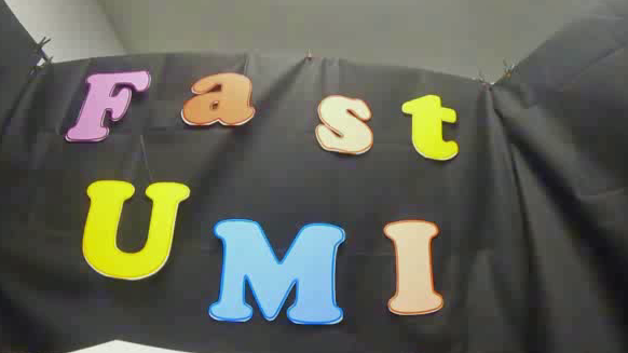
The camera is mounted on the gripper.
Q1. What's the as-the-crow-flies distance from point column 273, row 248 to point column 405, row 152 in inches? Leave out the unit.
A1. 20.7

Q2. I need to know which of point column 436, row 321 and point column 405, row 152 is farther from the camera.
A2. point column 405, row 152

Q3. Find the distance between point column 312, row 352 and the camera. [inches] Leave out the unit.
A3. 30.6

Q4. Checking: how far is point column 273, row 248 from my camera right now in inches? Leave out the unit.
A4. 34.9

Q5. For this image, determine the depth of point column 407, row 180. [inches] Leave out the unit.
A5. 40.2

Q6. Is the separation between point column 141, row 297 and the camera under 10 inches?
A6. no

